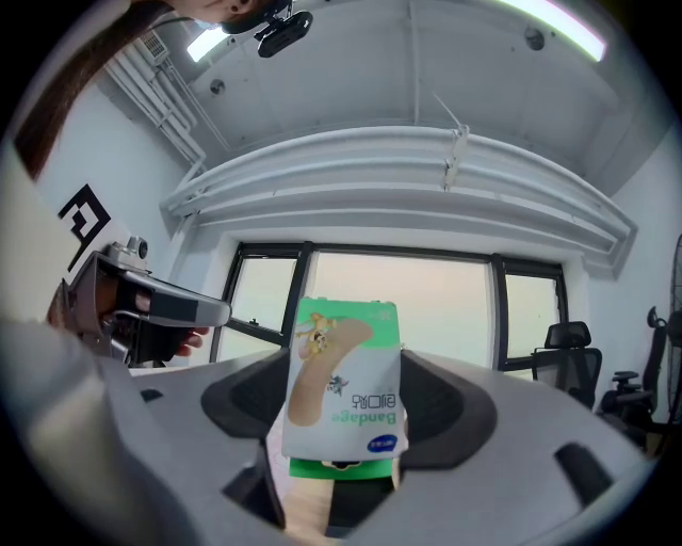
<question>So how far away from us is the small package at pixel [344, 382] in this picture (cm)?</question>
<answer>approximately 8 cm</answer>
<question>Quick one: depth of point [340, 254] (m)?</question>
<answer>approximately 1.49 m</answer>
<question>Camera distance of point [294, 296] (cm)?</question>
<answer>approximately 135 cm</answer>
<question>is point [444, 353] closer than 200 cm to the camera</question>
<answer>yes</answer>
